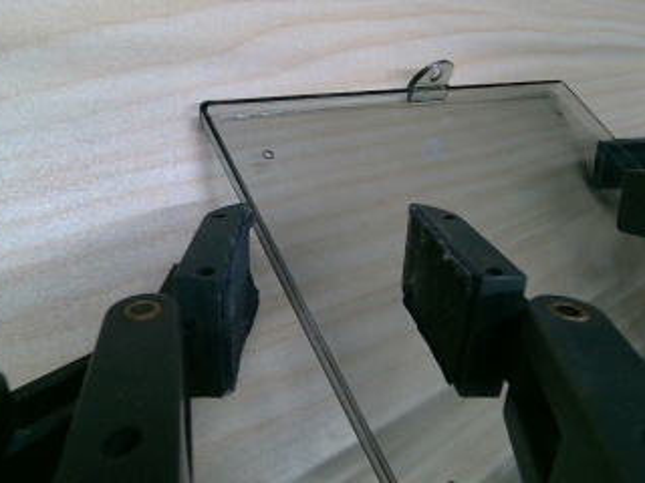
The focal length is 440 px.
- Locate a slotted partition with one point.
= Slotted partition not found
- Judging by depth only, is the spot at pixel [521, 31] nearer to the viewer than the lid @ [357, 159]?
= No
